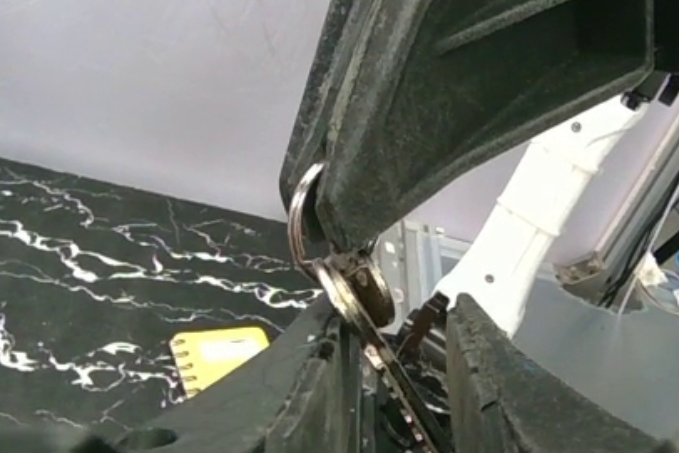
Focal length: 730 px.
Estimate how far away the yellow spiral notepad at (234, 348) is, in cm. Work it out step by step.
Physical size: about 7.8 cm
Edge pixels: (178, 367), (266, 339)
Size in pixels = sqrt((266 - 178)^2 + (367 - 339)^2) = 92 px
Depth = focal length * physical size / size in pixels = 730 * 7.8 / 92 = 61.9 cm
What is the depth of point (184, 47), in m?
0.694
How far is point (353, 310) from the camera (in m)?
0.124
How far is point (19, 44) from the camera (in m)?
0.686
